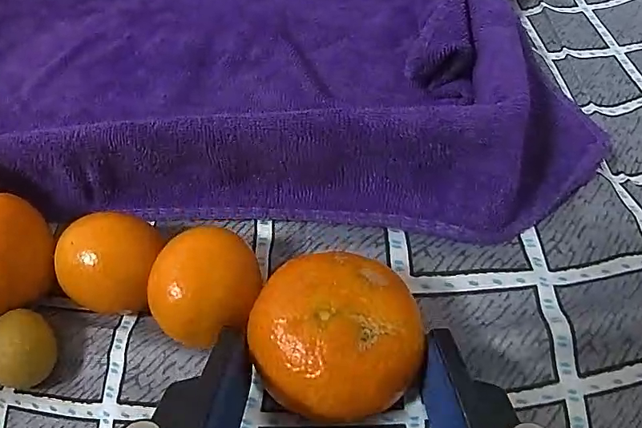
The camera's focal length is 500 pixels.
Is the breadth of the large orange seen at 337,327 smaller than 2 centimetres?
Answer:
No.
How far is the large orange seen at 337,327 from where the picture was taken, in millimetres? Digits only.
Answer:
101
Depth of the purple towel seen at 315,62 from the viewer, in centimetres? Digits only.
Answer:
20.9
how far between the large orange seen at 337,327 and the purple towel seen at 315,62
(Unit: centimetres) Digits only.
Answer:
14.0
